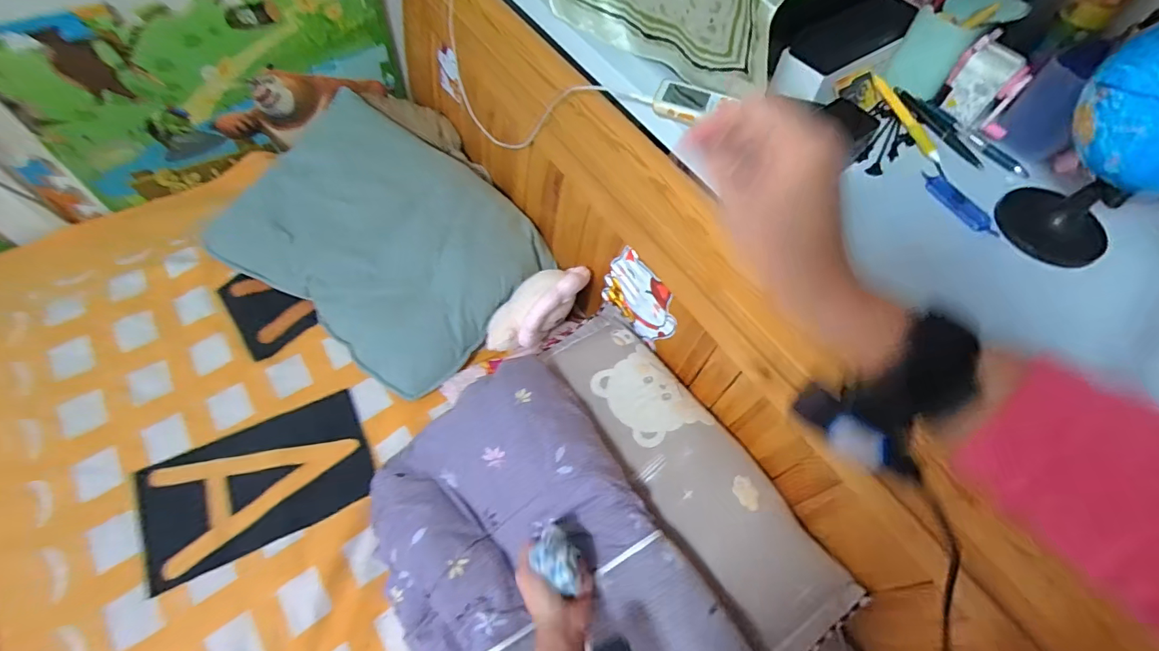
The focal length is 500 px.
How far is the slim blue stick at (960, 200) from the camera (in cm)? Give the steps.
Endpoints: (924, 173), (993, 235)
Real size ≈ 9.6 cm
Apparent size = √((993 − 924)² + (235 − 173)²) = 93 px
Depth = focal length × real size / apparent size = 500 × 9.6 / 93 = 51.6 cm
